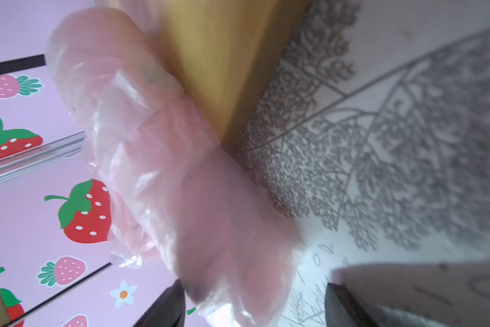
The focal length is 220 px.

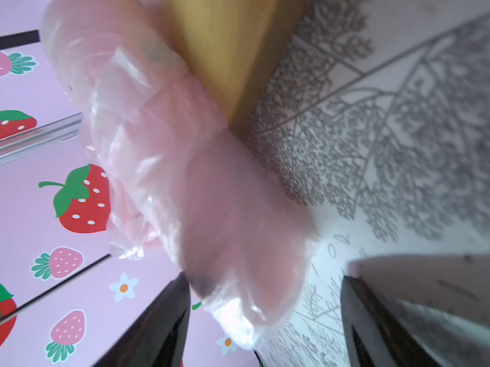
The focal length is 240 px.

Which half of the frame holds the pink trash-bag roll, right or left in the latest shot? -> left
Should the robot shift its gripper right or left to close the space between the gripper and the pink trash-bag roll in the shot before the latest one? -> left
